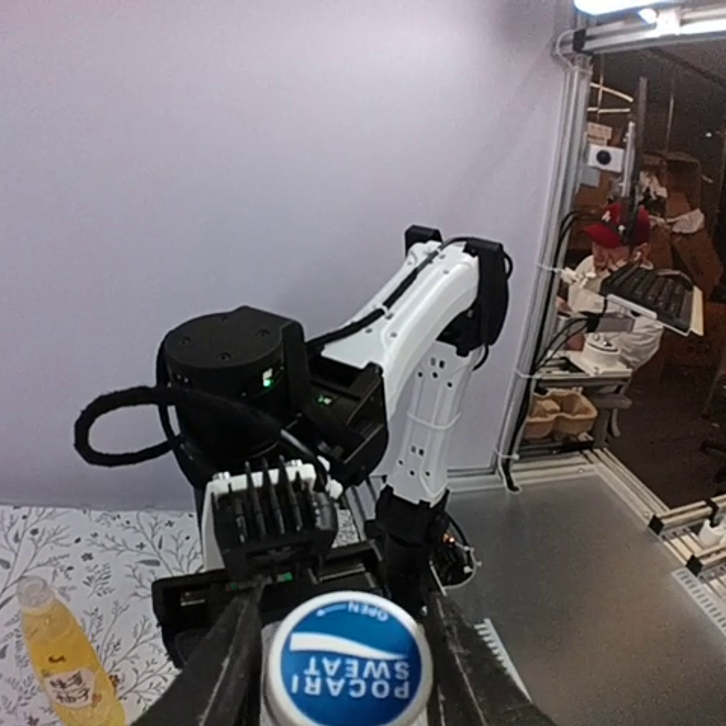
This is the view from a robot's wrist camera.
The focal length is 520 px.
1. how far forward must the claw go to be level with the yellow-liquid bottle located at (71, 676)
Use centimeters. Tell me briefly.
About 12.2 cm.
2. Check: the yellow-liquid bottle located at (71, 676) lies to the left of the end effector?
yes
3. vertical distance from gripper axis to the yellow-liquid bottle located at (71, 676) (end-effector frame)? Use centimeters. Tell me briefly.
Jog 29.5 cm down.
